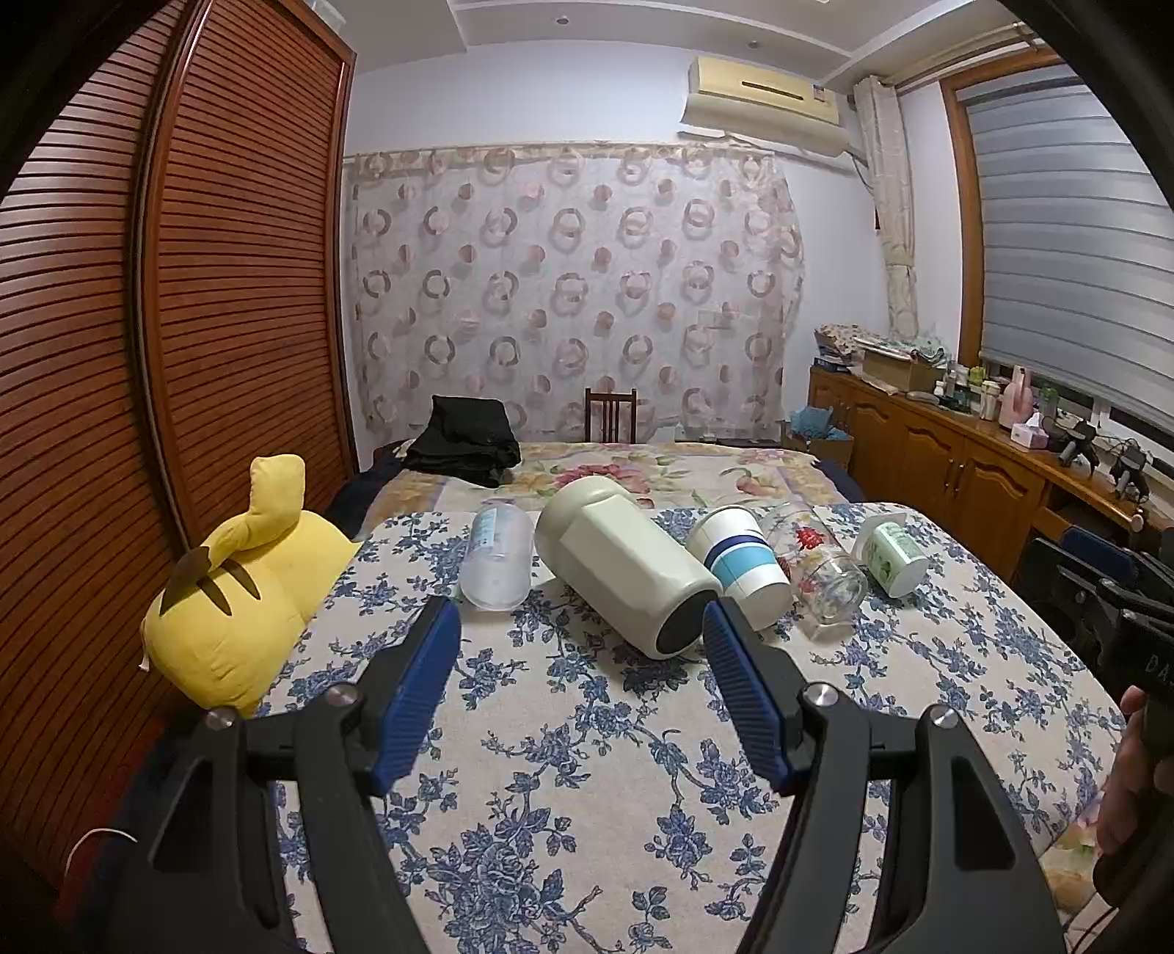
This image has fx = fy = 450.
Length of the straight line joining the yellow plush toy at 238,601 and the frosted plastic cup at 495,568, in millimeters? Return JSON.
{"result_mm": 419}
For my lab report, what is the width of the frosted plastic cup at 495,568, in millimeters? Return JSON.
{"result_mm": 51}
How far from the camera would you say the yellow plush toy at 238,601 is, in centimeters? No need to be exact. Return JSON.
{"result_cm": 45}
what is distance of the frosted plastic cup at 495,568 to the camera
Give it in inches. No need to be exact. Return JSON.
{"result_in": 13}
